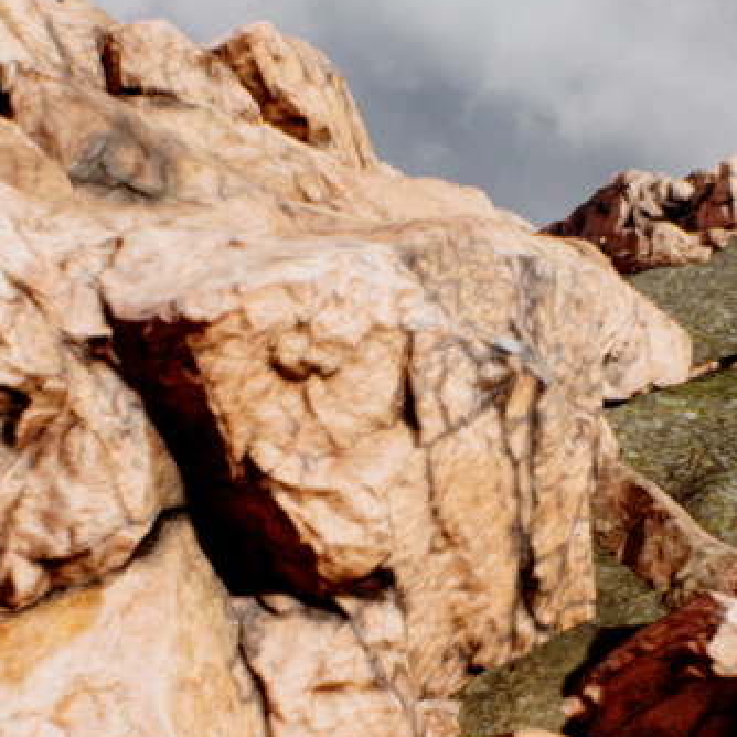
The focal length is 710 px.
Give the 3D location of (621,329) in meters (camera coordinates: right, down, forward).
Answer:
(15.93, -2.25, 44.14)

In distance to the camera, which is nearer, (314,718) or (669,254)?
(314,718)

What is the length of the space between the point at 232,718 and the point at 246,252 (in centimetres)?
1411

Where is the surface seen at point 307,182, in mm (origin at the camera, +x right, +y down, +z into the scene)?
(-2602, -8147, 34164)

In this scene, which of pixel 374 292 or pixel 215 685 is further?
pixel 374 292

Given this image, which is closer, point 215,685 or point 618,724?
point 215,685

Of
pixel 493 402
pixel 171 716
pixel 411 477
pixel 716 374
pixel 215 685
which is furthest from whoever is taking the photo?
pixel 716 374

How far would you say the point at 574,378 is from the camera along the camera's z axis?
26745 millimetres

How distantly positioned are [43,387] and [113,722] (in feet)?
26.2

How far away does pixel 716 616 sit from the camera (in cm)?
2243

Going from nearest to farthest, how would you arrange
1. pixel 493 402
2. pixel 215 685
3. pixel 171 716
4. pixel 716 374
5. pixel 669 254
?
pixel 171 716 → pixel 215 685 → pixel 493 402 → pixel 716 374 → pixel 669 254

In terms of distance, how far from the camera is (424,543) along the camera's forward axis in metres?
20.5

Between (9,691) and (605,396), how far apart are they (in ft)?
120

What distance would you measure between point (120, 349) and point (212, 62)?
28.6 meters

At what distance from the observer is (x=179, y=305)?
18.0 metres

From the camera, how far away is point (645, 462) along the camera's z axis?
37918mm

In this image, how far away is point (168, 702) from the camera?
1585cm

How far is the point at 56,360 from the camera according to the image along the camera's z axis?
1830cm

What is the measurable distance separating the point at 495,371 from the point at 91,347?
1148 centimetres

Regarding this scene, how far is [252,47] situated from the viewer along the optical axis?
4289cm

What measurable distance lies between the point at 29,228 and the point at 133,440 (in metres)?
8.24

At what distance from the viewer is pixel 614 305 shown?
1713 inches

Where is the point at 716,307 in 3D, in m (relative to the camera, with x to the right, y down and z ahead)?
(34.63, -5.79, 69.51)
